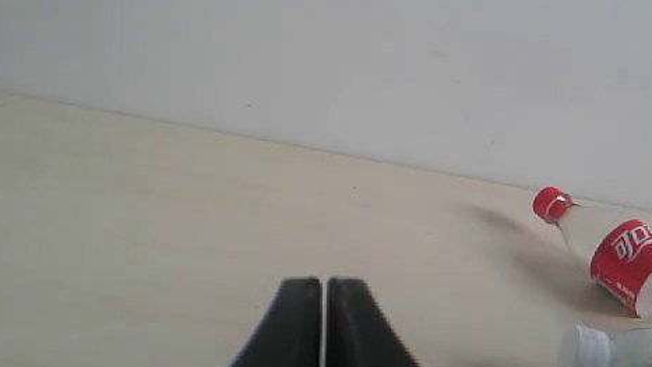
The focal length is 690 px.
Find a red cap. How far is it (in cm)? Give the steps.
Position in the image: (552, 203)
Opposite edges: (538, 216), (563, 191)
Size in pixels = √((563 − 538)² + (216 − 191)²) = 35 px
Physical size ≈ 3.1 cm
Distance from the camera = focal length × physical size ÷ size in pixels = 690 × 3.1 ÷ 35 = 61.1 cm
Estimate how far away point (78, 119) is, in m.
0.661
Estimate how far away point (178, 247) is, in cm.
50.4
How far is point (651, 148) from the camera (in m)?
0.714
